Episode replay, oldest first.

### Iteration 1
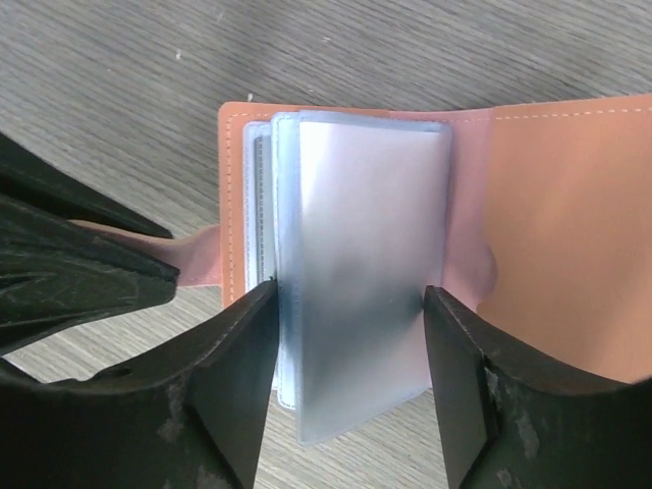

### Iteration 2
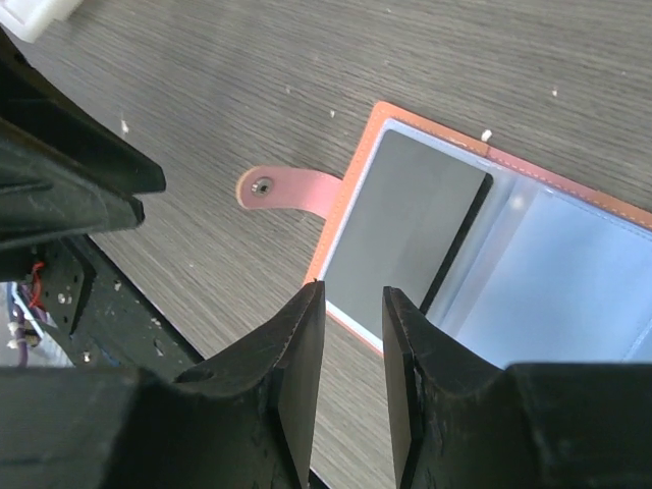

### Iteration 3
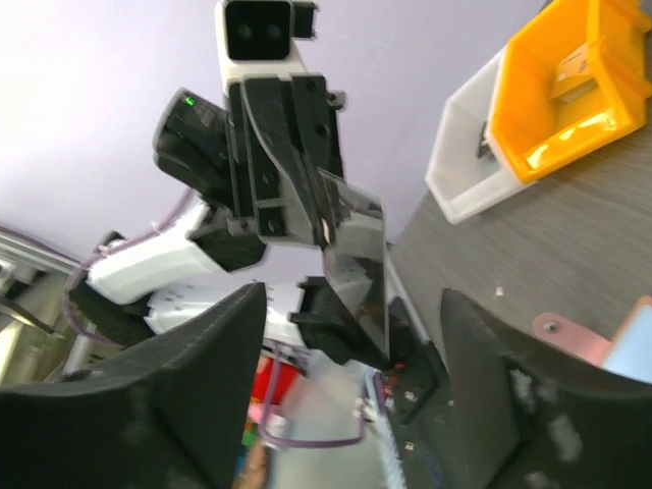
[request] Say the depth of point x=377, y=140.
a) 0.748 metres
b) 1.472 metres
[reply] a) 0.748 metres
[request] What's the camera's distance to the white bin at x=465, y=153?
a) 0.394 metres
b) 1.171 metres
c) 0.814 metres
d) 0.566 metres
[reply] d) 0.566 metres
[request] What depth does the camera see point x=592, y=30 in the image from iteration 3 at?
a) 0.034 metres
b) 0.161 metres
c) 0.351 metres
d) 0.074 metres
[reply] c) 0.351 metres
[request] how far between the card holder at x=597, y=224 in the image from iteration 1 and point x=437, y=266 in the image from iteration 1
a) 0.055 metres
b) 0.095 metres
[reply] a) 0.055 metres
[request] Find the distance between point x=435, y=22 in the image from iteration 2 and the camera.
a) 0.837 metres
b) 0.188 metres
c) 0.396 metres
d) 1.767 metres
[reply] b) 0.188 metres
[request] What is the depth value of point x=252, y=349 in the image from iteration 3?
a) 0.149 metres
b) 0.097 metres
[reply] a) 0.149 metres
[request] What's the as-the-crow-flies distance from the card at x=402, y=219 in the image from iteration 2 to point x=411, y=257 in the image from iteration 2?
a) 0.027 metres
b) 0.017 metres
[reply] b) 0.017 metres
